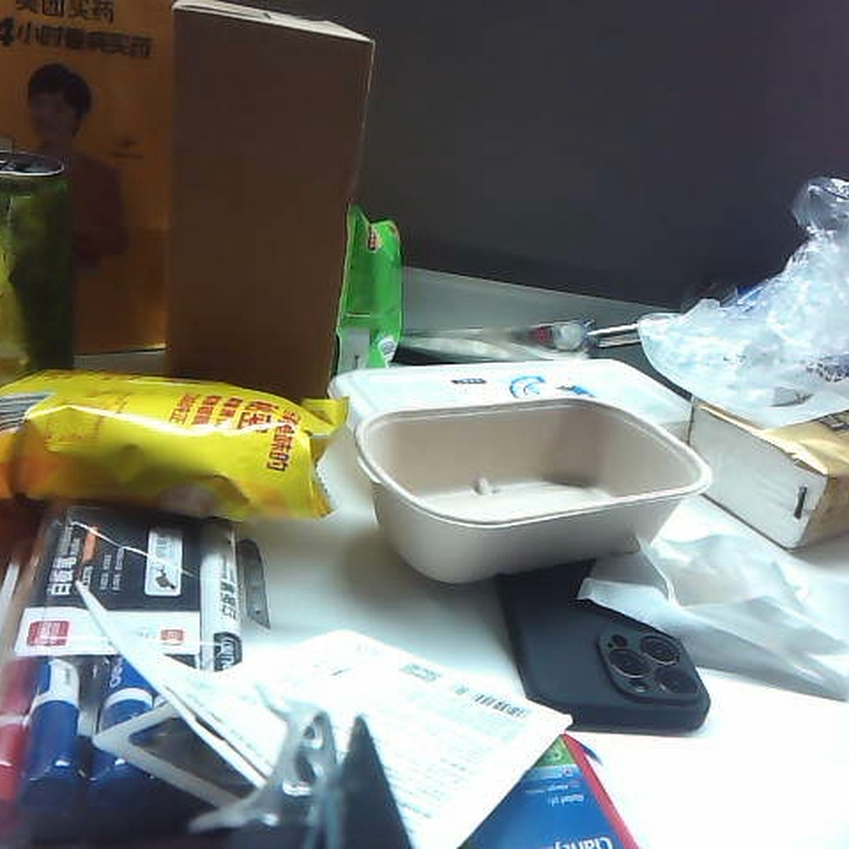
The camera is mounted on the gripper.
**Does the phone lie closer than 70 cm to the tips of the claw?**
yes

